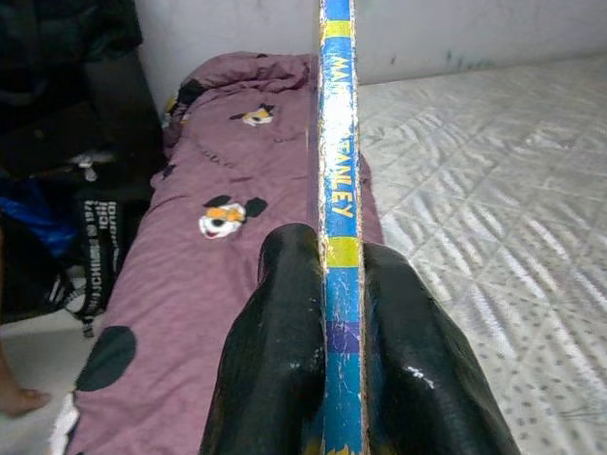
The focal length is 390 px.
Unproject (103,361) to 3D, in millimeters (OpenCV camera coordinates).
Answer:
(-246, 166, 479)

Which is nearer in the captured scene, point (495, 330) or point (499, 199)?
point (495, 330)

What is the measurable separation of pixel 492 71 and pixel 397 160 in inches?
26.96

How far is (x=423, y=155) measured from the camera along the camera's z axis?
848 millimetres

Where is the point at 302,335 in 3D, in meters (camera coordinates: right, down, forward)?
(0.000, 0.016, 0.059)

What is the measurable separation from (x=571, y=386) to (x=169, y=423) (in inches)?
16.50

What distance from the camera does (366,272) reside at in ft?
0.26

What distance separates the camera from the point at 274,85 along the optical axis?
117.2 centimetres

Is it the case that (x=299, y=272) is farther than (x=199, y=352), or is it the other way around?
(x=199, y=352)

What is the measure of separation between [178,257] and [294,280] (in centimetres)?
58.7

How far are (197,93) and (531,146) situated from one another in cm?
91.3

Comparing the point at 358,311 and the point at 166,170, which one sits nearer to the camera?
the point at 358,311

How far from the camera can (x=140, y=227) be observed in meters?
0.73

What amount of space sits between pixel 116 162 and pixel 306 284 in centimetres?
107.6

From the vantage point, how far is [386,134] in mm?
954

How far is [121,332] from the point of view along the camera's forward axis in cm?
51.3

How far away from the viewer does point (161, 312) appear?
1.731 ft

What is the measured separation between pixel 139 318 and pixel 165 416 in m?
0.16

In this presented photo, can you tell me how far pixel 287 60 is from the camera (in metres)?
1.17

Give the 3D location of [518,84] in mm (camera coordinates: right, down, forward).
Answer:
(633, -422, 1138)

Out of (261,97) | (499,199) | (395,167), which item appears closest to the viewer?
(499,199)

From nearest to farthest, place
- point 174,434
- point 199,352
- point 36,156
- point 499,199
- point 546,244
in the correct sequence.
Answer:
1. point 174,434
2. point 199,352
3. point 546,244
4. point 499,199
5. point 36,156

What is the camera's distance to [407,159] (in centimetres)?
84.0
